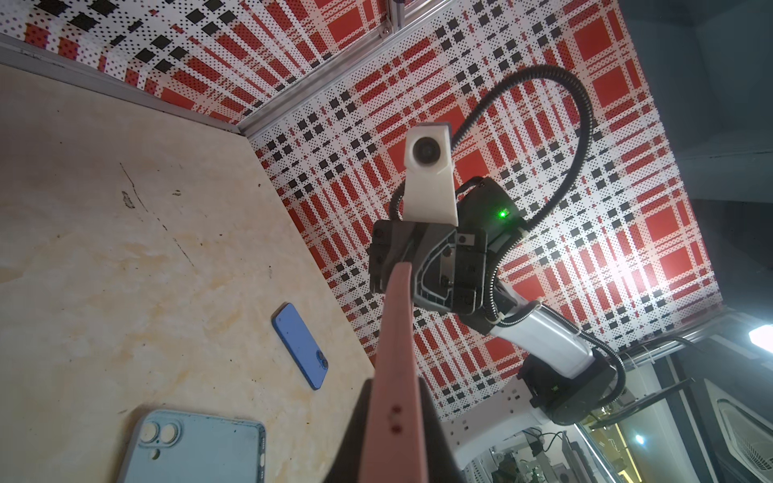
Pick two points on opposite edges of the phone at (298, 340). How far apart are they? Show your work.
Physical size ≈ 14.6 cm
Edge pixels: (280, 310), (323, 380)
Size in pixels = √((323 − 280)² + (380 − 310)²) = 82 px
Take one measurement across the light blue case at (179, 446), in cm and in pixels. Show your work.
Physical size ≈ 14.9 cm
Edge pixels: (128, 446), (265, 446)
Size in pixels = 265 − 128 = 137 px
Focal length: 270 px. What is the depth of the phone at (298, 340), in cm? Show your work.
Depth = focal length × physical size ÷ size in pixels = 270 × 14.6 ÷ 82 = 48.1 cm
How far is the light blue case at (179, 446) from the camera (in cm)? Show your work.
Depth = focal length × physical size ÷ size in pixels = 270 × 14.9 ÷ 137 = 29.4 cm
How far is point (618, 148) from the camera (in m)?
0.681
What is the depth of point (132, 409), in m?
0.245
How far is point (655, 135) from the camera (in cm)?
66.9
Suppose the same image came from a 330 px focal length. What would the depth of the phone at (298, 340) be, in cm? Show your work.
Depth = focal length × physical size ÷ size in pixels = 330 × 14.6 ÷ 82 = 58.8 cm
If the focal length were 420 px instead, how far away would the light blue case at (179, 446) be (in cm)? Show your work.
Depth = focal length × physical size ÷ size in pixels = 420 × 14.9 ÷ 137 = 45.7 cm
